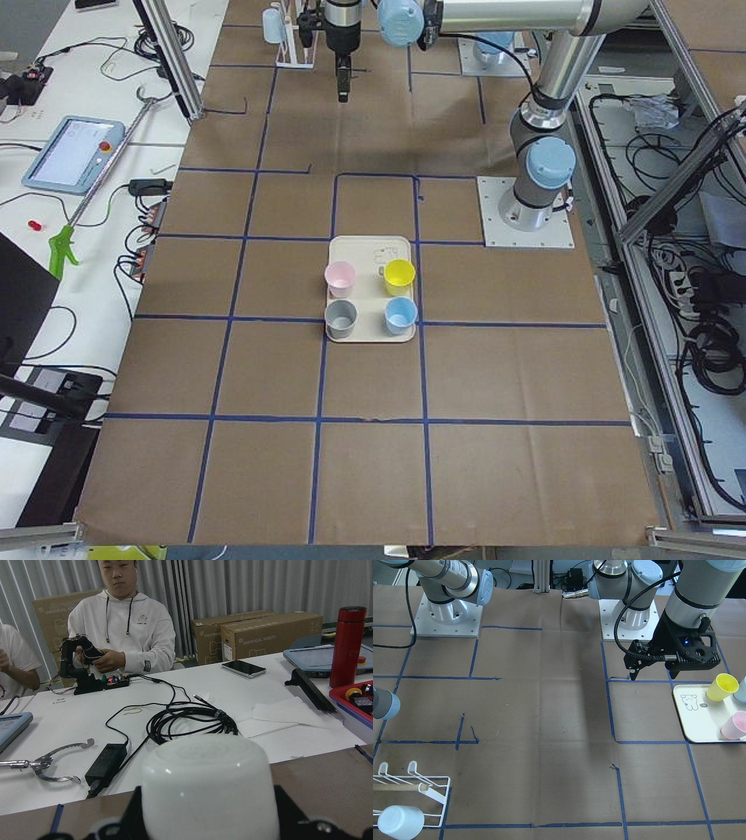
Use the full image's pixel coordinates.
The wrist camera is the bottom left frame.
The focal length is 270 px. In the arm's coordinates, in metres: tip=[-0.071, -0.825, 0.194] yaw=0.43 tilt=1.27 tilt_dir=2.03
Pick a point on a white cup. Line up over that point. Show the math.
White cup: pixel (210, 793)
Where the gripper would land: (207, 797)
Error right in the image ≈ 0.002 m
Error up in the image ≈ -0.044 m
Image right, in the arm's axes = (cos(yaw), sin(yaw)) = (cos(0.43), sin(0.43)) = (0.909, 0.417)
Image up, in the arm's axes = (-sin(yaw), cos(yaw)) = (-0.417, 0.909)
Move = error right · image right + error up · image up = 0.002 · (0.909, 0.417) + (-0.044) · (-0.417, 0.909) = (0.020, -0.039) m
Goal = tip + move = (-0.071, -0.825) + (0.020, -0.039) = (-0.051, -0.864) m
Length of the move = √(0.020² + (-0.039)²) = 0.044 m
Lined up before the move (within 0.02 m)? 0.044 ≥ 0.02, so no
